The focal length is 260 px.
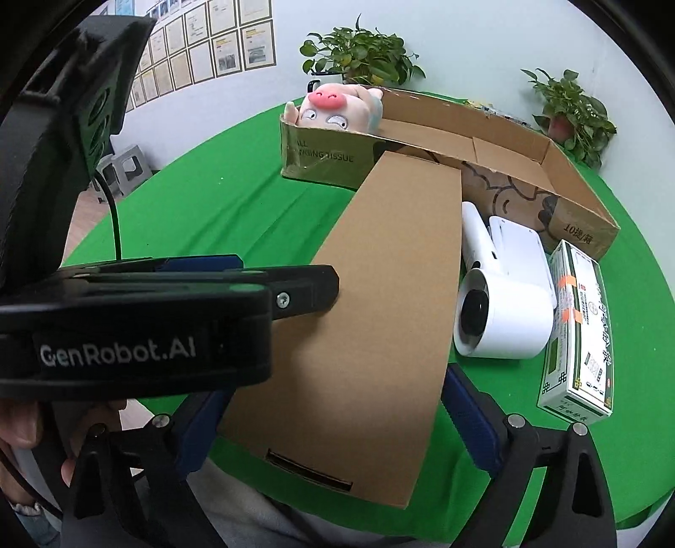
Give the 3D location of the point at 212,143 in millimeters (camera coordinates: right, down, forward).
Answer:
(-306, -363, 504)

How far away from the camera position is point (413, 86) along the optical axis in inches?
37.14

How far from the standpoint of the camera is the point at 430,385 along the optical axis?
0.365 feet

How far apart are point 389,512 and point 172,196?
50.4 cm

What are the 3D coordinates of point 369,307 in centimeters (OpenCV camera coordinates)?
(1.6, 0.8, 13.8)

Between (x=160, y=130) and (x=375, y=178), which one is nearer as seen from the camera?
(x=375, y=178)

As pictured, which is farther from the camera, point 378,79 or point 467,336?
point 378,79

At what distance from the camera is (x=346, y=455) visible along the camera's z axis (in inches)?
3.67

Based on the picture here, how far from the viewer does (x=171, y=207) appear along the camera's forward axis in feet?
1.102

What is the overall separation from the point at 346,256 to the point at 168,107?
258.0 cm

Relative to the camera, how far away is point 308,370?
0.382 ft

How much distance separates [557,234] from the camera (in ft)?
0.782

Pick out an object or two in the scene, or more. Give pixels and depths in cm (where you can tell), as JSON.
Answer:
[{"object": "green-and-white packet", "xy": [578, 337]}, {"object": "long brown cardboard box", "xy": [371, 321], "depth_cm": 13.3}]

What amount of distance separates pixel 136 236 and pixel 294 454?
1.264 feet

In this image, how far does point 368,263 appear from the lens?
0.157 m

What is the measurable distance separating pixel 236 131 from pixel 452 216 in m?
0.619

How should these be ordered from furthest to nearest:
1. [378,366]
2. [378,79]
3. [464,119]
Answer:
[378,79], [464,119], [378,366]

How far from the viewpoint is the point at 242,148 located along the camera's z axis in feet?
1.494
